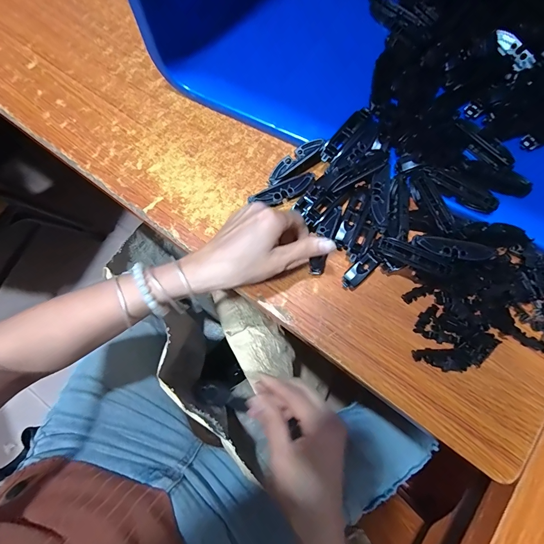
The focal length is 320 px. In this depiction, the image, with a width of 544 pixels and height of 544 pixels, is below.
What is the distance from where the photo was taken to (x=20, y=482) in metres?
0.323

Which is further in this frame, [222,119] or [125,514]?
[222,119]

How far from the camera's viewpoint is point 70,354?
285 mm

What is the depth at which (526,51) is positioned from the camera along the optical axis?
364 mm

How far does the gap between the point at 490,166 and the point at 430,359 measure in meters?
0.216

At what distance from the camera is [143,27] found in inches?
12.77

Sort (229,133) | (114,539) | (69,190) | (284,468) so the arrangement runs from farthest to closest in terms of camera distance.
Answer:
(69,190)
(229,133)
(114,539)
(284,468)

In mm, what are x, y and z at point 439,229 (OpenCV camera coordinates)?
(167, -43, 318)

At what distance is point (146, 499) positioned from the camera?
309 millimetres

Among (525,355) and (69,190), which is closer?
(525,355)

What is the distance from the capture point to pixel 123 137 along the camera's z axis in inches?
15.05

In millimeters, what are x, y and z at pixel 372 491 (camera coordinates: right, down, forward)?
(139, 303, 438)

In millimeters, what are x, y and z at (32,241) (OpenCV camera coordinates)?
(-587, -74, 778)

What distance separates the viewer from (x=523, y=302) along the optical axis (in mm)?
333

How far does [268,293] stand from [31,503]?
29.3 centimetres

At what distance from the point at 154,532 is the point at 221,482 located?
4.63 inches

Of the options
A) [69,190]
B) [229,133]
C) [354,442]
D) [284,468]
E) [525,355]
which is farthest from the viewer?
[69,190]

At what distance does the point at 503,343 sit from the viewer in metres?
0.325

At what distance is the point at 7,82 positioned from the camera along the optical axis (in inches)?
15.64

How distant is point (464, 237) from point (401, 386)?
0.159m

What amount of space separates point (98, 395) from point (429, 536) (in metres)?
0.437

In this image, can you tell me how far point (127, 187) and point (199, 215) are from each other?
0.300 feet

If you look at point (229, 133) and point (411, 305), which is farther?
point (229, 133)
